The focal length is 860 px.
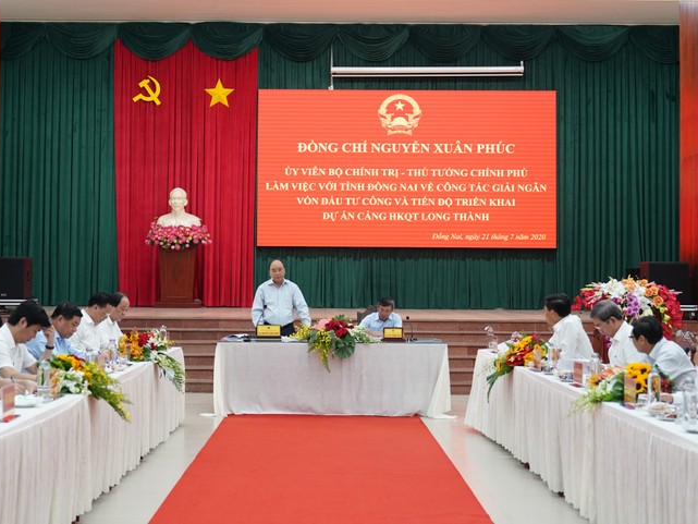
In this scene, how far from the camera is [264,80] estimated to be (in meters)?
13.1

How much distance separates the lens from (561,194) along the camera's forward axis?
13.2m

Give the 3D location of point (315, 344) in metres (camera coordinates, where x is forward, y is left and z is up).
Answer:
(7.81, 0.31, -0.75)

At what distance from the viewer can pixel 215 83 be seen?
13119mm

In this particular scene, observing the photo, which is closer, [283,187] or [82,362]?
[82,362]

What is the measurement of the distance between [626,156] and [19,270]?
8.91m

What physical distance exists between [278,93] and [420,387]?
6432 millimetres

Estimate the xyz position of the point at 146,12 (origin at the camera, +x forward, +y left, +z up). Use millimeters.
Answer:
(12608, 2981, 3671)

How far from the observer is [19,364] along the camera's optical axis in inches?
204

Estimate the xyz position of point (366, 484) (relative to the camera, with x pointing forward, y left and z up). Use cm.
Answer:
(531, -11, -137)

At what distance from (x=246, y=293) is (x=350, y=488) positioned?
811 centimetres

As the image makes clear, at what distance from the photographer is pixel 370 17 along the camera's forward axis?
504 inches

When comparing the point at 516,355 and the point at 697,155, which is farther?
the point at 697,155

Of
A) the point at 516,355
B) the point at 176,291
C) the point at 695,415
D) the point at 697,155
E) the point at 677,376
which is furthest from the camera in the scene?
the point at 176,291

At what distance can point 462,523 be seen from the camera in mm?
4439

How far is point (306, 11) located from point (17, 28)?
4405 millimetres

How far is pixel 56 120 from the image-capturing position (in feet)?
43.0

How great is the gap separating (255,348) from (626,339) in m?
3.53

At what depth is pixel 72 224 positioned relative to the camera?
13.1 meters

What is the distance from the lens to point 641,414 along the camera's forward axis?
3.86 m

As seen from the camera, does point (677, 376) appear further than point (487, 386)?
No

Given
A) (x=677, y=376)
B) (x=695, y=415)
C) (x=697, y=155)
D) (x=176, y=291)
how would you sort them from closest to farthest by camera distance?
(x=695, y=415)
(x=677, y=376)
(x=697, y=155)
(x=176, y=291)

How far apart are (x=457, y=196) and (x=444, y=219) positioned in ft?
1.29
